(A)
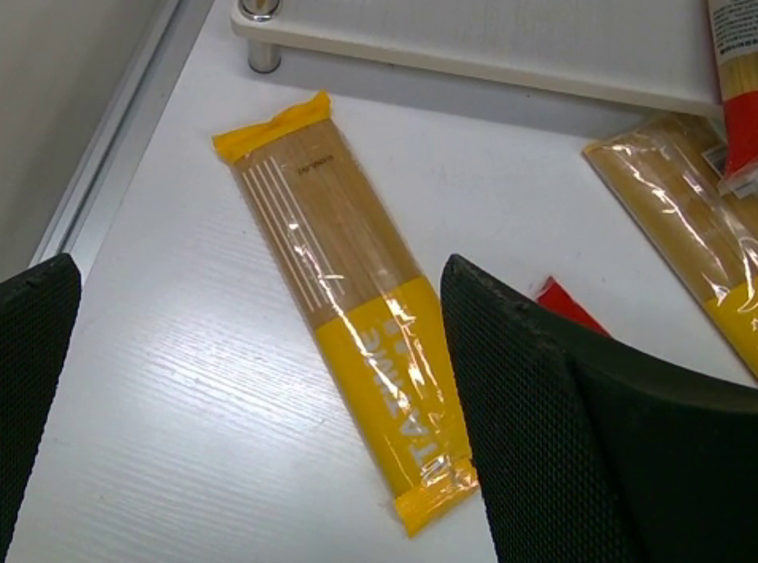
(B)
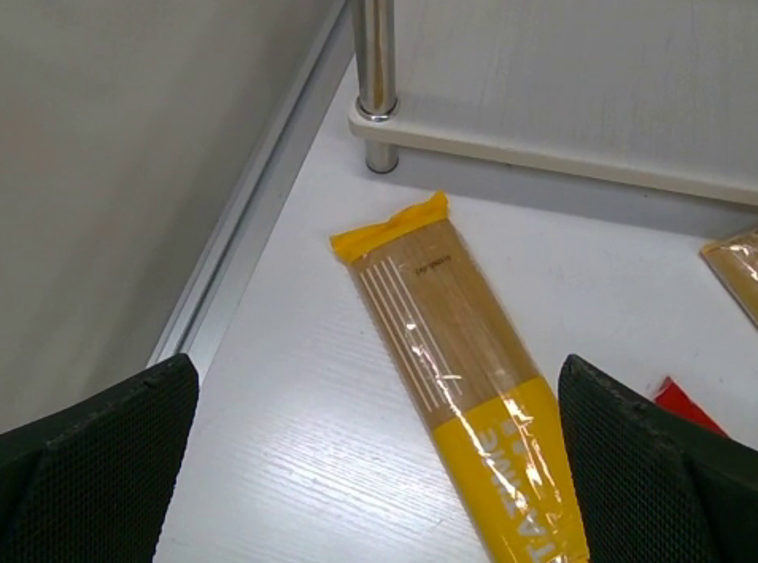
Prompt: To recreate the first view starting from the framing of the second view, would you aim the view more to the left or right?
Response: right

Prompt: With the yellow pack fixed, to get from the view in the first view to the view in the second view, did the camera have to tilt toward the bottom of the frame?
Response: no

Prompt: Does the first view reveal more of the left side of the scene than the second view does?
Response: no

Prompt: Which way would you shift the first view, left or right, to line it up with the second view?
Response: right

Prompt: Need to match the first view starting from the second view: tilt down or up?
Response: down

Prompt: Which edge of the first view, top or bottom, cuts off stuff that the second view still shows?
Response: top

